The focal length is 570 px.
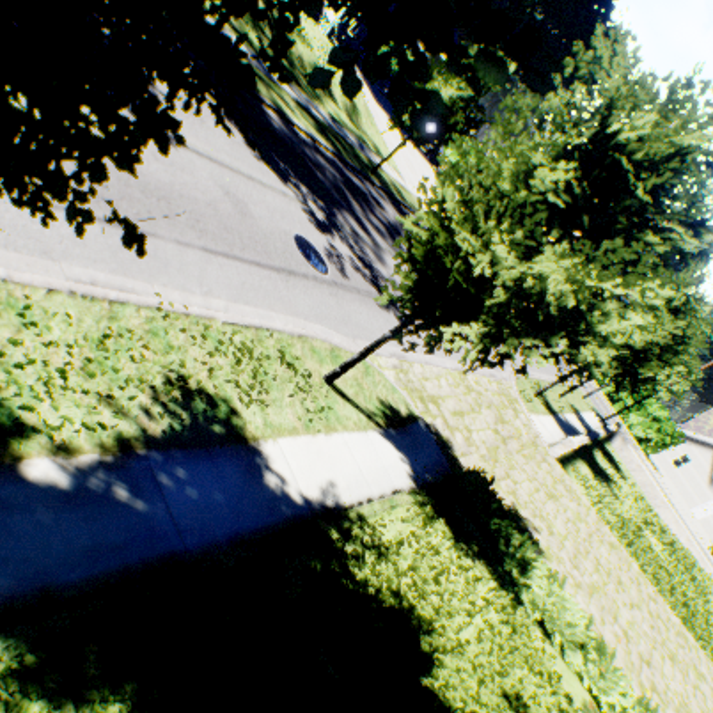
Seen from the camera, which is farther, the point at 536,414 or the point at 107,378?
the point at 536,414

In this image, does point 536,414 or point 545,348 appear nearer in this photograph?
point 545,348

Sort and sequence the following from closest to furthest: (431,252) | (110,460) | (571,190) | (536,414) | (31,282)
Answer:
(110,460), (31,282), (571,190), (431,252), (536,414)

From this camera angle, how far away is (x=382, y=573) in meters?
7.44

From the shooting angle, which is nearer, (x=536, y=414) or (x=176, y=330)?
(x=176, y=330)

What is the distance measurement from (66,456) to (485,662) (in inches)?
255

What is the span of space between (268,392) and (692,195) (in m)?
6.37

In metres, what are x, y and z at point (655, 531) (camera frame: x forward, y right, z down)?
(27.36, 14.07, 8.41)

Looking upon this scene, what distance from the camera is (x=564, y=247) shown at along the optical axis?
25.2 ft

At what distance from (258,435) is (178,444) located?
1425 millimetres

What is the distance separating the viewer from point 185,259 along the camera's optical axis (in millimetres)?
8505

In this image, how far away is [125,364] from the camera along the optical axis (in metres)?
5.98

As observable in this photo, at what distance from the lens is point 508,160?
8.28 meters

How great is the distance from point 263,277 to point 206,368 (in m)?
3.66

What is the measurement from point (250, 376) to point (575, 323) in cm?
439

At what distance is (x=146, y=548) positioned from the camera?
4.80 m

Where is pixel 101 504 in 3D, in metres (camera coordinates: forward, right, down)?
(4.71, -2.24, 1.30)

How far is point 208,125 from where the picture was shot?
12.6m

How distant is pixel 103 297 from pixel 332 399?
4164 mm

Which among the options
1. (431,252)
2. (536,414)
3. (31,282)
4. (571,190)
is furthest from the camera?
(536,414)

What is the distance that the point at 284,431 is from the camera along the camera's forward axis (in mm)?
7686

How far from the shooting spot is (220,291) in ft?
28.9

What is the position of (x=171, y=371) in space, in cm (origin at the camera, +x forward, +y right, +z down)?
(649, -218, 19)
